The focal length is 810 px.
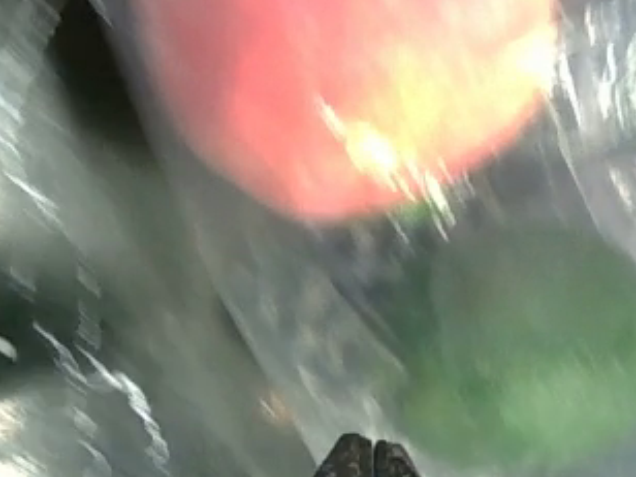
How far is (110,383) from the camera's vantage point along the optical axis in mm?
181

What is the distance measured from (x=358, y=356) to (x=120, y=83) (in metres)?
0.08

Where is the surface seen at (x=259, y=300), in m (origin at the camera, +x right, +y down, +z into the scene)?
(-0.014, 0.015, 0.194)

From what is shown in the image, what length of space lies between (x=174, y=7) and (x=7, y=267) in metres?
0.06

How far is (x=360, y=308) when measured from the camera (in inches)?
7.69

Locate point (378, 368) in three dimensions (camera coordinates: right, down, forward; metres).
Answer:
(0.015, 0.033, 0.199)

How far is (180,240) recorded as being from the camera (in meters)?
0.18

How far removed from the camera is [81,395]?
178 millimetres

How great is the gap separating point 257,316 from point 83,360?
0.04m

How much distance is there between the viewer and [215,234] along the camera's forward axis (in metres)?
0.19

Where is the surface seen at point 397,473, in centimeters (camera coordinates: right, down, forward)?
(1.2, 3.6, 12.0)

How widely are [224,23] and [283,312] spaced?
2.69 inches

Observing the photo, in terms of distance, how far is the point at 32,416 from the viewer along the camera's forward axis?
0.17 metres

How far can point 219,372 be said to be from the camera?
197mm

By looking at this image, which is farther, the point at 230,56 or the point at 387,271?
the point at 387,271

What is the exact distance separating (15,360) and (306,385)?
7.0 centimetres

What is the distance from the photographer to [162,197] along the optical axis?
7.14 inches

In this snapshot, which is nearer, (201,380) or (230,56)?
(230,56)

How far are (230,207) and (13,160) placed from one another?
45 millimetres

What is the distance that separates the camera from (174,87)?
0.17 metres
